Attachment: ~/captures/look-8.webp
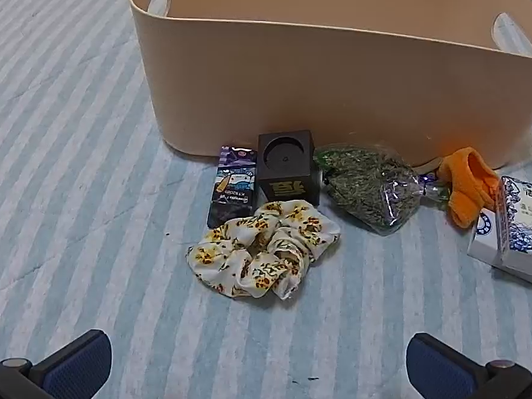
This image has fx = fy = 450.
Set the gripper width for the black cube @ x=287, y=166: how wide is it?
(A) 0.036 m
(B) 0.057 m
(A)

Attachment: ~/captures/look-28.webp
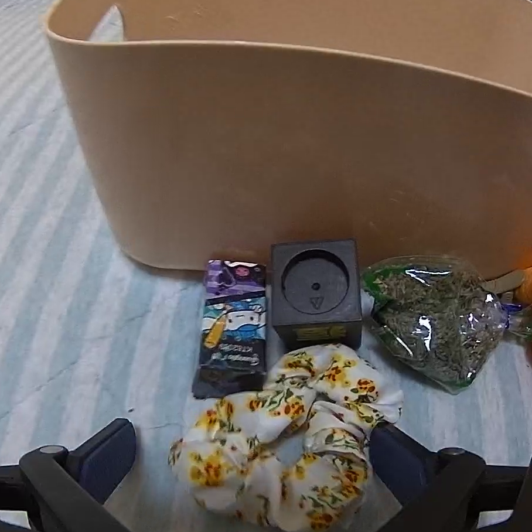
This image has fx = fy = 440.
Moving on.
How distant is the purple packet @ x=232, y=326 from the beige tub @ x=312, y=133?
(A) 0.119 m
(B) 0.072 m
(B)

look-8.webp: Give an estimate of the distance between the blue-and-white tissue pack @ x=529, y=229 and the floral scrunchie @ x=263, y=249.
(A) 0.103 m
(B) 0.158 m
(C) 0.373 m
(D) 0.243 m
(B)

